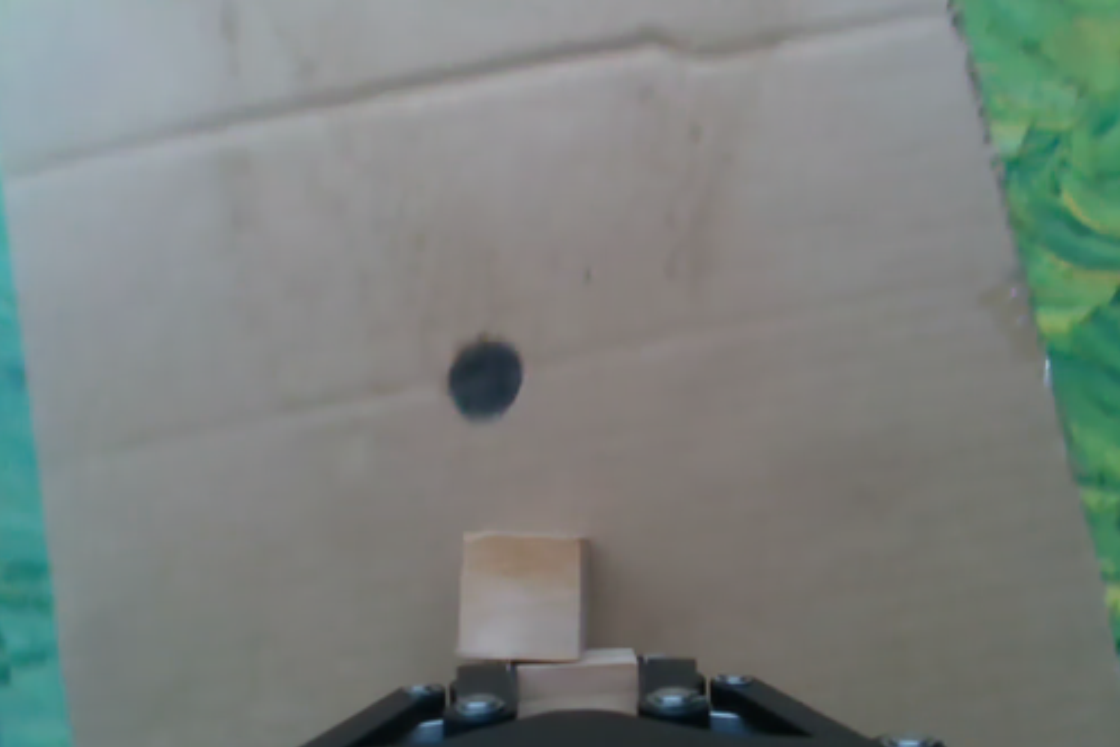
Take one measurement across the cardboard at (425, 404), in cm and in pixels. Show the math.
Physical span ≈ 28.9 cm
Endpoints: (34, 404), (1049, 404)
Span in pixels = 1049 − 34 = 1015 px
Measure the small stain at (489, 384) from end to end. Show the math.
Physical span ≈ 2.2 cm
Endpoints: (469, 344), (504, 413)
Span in pixels = √((504 − 469)² + (413 − 344)²) = 77 px
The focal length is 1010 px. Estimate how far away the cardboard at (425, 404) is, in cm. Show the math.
Depth = focal length × physical span ÷ span in pixels = 1010 × 28.9 ÷ 1015 = 28.8 cm
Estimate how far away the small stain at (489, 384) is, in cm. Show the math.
Depth = focal length × physical span ÷ span in pixels = 1010 × 2.2 ÷ 77 = 28.9 cm
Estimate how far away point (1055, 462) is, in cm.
28.3
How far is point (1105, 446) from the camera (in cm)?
28.7
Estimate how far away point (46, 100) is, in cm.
30.6
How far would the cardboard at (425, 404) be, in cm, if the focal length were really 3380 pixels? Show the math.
Depth = focal length × physical span ÷ span in pixels = 3380 × 28.9 ÷ 1015 = 96.2 cm
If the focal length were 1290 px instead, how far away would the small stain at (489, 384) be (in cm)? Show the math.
Depth = focal length × physical span ÷ span in pixels = 1290 × 2.2 ÷ 77 = 36.9 cm
